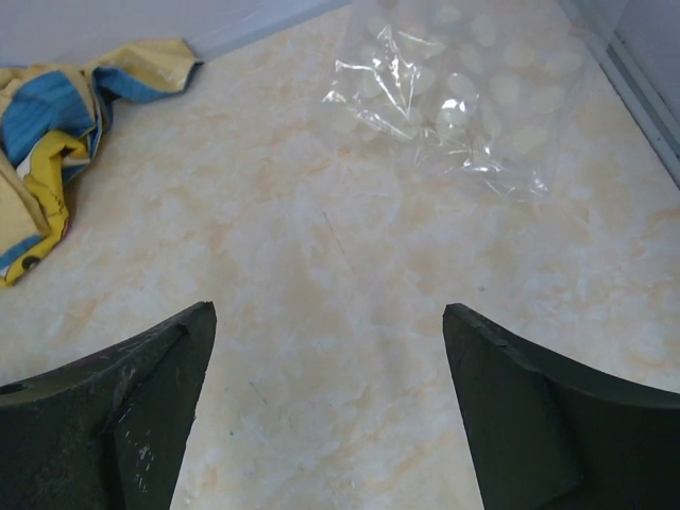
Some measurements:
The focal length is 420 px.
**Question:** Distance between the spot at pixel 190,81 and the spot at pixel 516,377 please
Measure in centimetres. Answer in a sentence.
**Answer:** It's about 48.8 cm.

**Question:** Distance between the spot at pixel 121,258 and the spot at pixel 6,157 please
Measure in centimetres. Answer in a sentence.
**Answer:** It's about 17.6 cm.

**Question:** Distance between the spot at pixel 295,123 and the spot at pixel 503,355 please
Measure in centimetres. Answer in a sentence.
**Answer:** It's about 36.7 cm.

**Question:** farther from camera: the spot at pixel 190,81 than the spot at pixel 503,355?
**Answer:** yes

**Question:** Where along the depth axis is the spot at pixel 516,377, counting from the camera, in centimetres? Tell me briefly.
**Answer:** Depth: 9.2 cm.

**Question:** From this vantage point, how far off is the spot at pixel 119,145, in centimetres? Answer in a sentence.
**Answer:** The camera is 46.3 cm from the spot at pixel 119,145.

